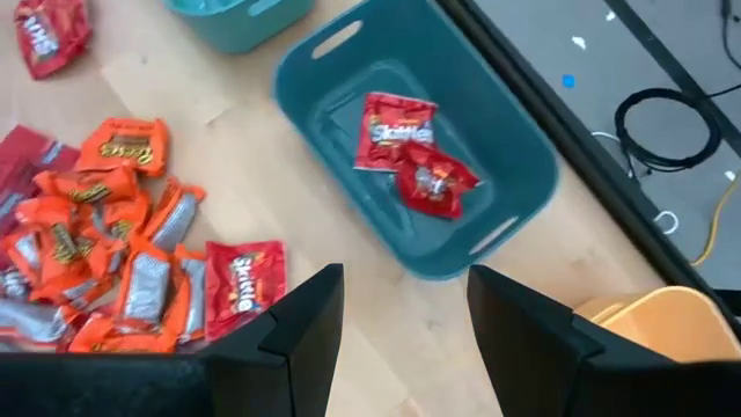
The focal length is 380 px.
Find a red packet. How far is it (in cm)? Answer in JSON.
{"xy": [397, 116], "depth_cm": 33.9}
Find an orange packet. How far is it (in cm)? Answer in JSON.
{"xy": [127, 143], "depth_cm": 31.6}
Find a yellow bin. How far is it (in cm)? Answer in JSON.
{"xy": [669, 319], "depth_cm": 30.4}
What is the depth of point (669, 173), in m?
1.311
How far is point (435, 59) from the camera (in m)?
0.317
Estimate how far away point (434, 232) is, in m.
0.339
